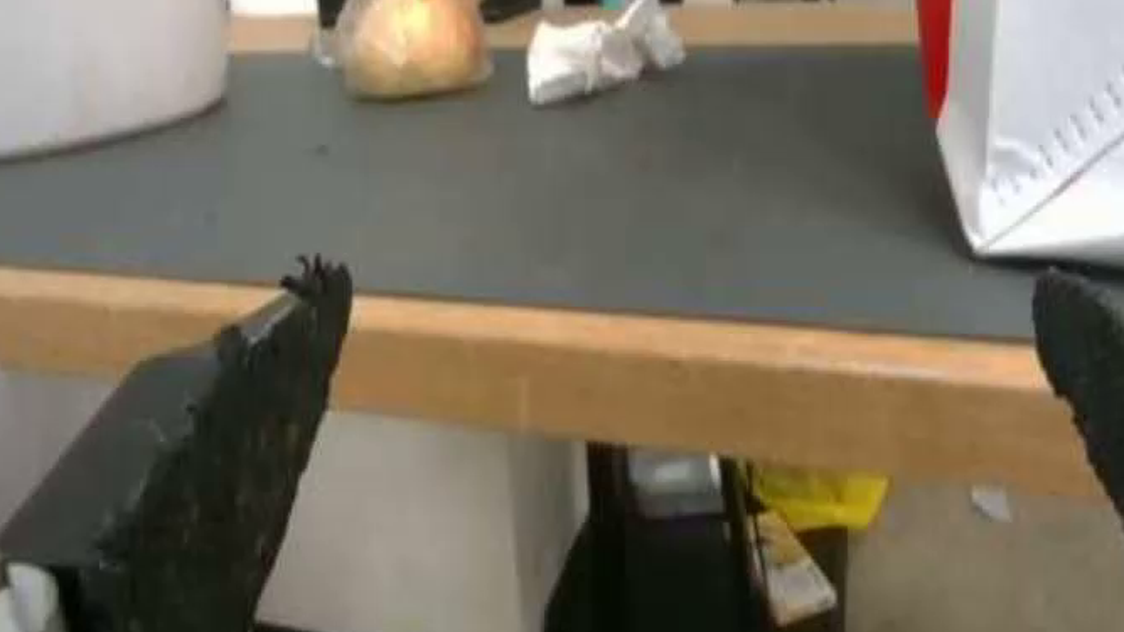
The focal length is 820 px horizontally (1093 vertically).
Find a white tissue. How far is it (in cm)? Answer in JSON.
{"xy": [577, 59], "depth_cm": 46.6}
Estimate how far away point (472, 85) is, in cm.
50.8
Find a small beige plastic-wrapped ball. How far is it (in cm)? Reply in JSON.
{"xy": [408, 29], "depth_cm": 47.7}
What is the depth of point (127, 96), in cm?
44.0
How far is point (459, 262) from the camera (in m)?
0.277
